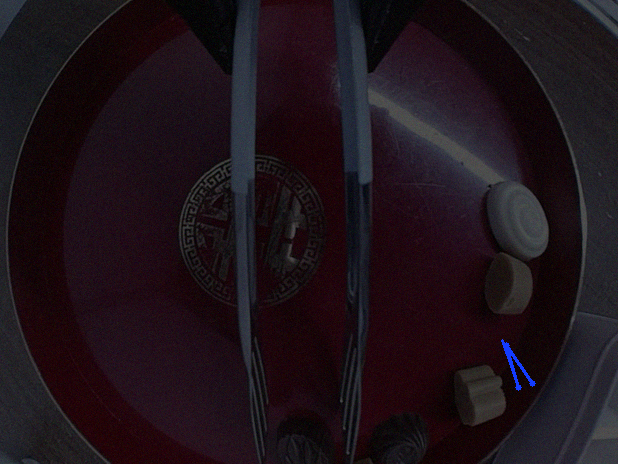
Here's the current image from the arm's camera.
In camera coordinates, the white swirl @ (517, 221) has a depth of 120 mm.
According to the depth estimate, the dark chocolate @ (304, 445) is 125 mm from the camera.
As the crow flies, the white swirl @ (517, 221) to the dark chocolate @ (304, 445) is 134 mm.
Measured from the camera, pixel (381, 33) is 69 mm away.
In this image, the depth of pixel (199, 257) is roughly 147 mm.
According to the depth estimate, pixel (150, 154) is 152 mm from the camera.
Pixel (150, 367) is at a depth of 148 mm.
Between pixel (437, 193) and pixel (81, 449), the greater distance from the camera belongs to pixel (81, 449).
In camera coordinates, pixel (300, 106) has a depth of 145 mm.
